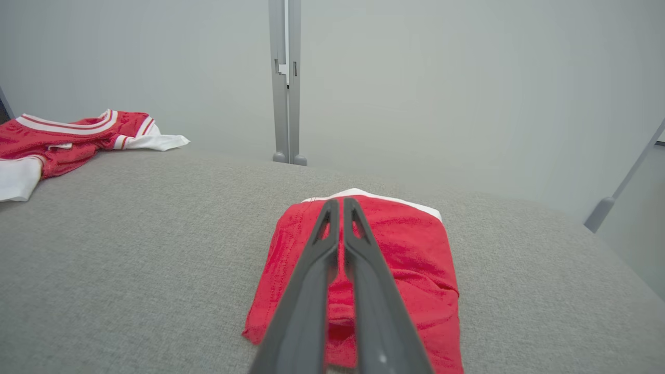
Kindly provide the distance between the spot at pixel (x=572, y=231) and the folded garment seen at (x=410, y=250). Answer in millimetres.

approx 314 mm

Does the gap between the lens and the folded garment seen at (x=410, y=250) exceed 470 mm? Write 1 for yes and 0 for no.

0

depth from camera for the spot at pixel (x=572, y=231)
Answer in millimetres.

Roughly 358 mm from the viewpoint.

